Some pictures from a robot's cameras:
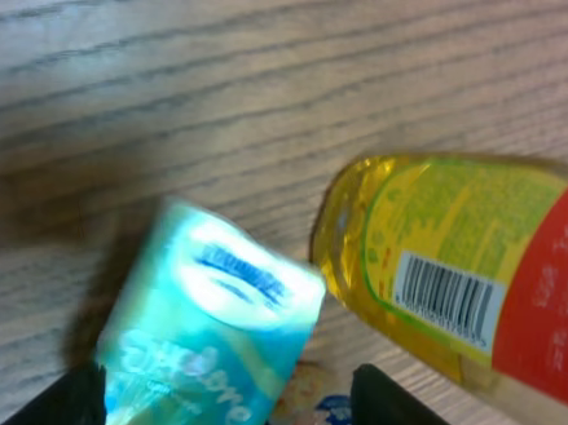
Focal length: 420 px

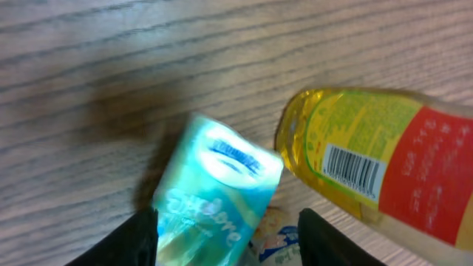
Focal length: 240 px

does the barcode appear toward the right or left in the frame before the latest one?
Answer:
right
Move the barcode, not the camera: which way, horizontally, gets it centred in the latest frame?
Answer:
left
